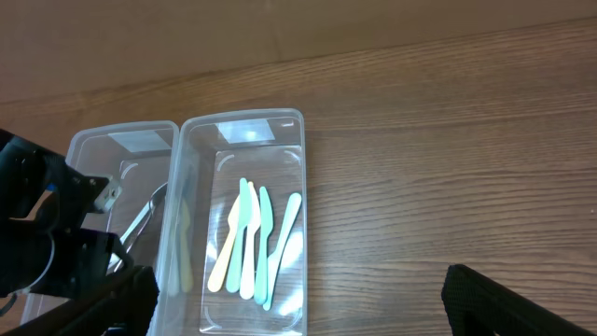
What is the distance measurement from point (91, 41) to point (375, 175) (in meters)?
0.541

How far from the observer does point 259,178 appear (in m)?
0.506

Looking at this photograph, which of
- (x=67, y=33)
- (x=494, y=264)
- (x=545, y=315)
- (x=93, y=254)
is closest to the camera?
(x=545, y=315)

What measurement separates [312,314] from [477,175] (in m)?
0.316

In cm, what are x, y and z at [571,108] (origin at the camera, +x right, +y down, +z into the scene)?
(42.9, -9.0, 46.6)

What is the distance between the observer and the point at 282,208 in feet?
1.573

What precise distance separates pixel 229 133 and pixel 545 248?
47.8 centimetres

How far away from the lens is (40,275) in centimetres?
27.1

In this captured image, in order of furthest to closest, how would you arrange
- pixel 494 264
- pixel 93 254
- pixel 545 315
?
pixel 494 264
pixel 93 254
pixel 545 315

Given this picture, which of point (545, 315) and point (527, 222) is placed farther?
point (527, 222)

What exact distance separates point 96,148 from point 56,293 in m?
0.279

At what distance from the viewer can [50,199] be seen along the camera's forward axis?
28.8 cm

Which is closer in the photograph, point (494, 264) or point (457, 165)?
point (494, 264)

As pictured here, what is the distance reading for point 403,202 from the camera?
45.7 centimetres

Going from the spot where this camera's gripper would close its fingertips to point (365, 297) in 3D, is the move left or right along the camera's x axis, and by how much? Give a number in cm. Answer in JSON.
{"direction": "right", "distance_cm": 9.6}

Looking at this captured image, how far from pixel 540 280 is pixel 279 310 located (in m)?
0.350

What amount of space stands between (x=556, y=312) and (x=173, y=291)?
492 mm

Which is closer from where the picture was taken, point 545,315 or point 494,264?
point 545,315

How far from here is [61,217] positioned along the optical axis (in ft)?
0.962

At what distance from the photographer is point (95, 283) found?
0.992 feet

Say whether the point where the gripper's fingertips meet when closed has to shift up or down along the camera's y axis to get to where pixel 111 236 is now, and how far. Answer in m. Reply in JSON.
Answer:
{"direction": "down", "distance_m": 0.041}

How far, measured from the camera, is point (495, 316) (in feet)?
0.230

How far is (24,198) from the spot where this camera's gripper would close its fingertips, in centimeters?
25.7

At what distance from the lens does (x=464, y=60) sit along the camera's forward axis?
0.528 meters

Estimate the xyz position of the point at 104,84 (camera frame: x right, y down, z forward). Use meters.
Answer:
(-0.405, -0.175, 0.637)

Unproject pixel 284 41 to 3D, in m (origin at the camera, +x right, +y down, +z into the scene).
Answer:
(-0.021, -0.226, 0.546)

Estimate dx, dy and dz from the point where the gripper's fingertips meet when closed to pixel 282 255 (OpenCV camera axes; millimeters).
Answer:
(-20, 97, 357)
